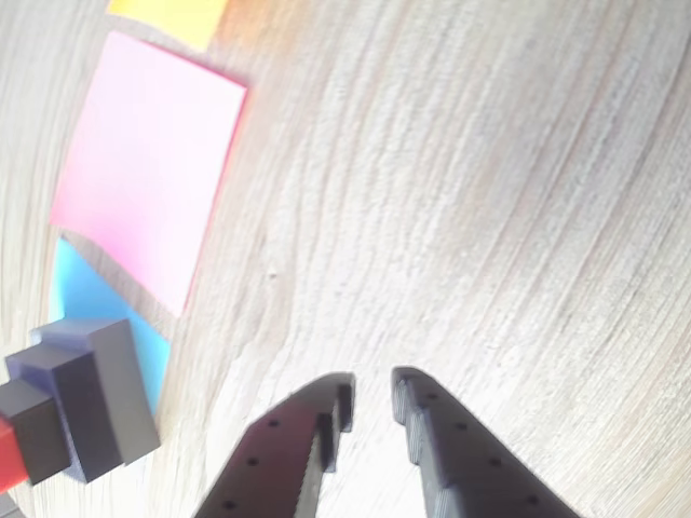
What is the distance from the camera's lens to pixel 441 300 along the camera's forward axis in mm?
164

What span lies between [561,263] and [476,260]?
0.04 metres

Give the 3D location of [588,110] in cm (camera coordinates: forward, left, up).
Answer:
(13.2, -12.7, 7.5)

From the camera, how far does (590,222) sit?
0.449 ft

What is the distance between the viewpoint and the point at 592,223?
0.14 metres

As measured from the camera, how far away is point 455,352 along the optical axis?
16.5 cm

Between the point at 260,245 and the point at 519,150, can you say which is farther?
the point at 260,245

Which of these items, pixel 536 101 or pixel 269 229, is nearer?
pixel 536 101

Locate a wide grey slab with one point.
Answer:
[127, 394]

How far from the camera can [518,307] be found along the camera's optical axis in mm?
151

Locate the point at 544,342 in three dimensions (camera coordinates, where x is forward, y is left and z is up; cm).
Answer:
(14.9, -11.6, -4.7)

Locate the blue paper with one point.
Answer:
[86,298]

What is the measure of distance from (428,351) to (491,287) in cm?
5.5

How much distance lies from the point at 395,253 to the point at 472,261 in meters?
0.04

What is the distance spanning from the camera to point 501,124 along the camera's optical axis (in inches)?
5.69

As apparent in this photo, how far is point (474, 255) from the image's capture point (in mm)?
156

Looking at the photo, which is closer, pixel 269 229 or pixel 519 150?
pixel 519 150

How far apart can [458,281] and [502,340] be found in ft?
0.14

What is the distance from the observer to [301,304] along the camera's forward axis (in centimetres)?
19.5
